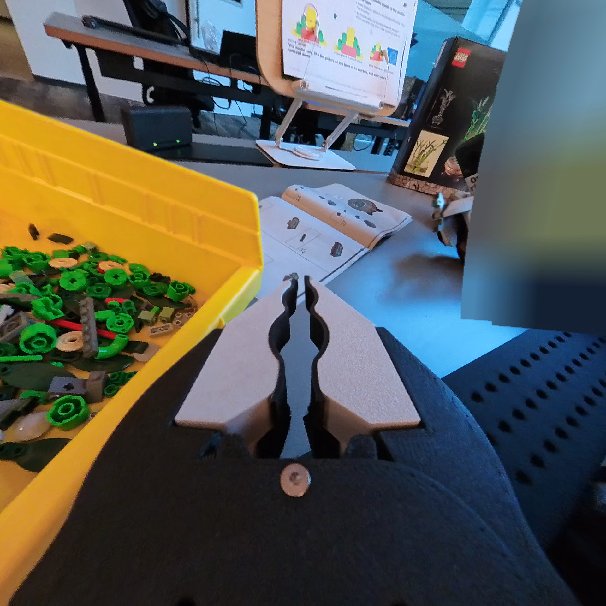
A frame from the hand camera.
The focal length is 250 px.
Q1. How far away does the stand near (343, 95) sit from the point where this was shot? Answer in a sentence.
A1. Its depth is about 49.2cm.

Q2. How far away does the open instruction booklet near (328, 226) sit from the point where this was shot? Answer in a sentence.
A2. The depth is 38.0cm.

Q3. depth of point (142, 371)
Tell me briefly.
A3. About 12.5cm from the camera.

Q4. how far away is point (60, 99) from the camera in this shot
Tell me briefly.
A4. 269.9cm.

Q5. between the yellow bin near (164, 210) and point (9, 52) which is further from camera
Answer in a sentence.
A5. Point (9, 52) is farther.

